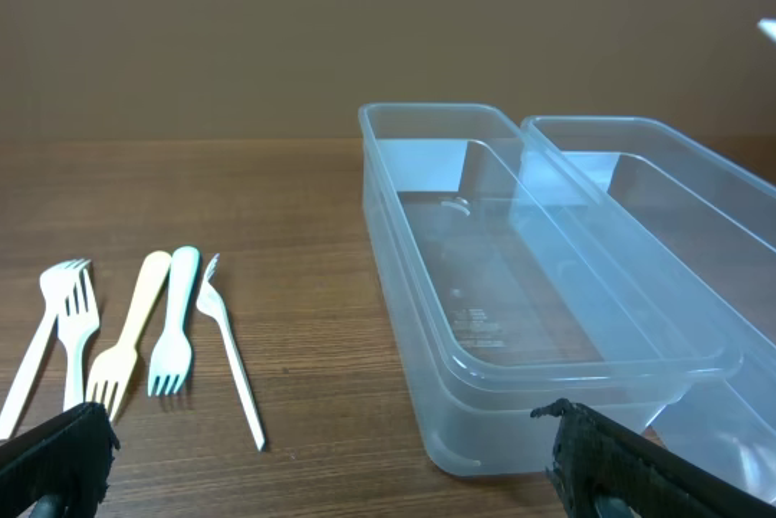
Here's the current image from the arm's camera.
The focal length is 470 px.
If the image were flipped top to bottom before planning, on which side, left or right, would the white plastic fork @ (211, 307) appear?
left
Drag the white plastic fork @ (211, 307) horizontally toward the nearest side edge of the frame. Which of its sides is at the front, right or left?
left
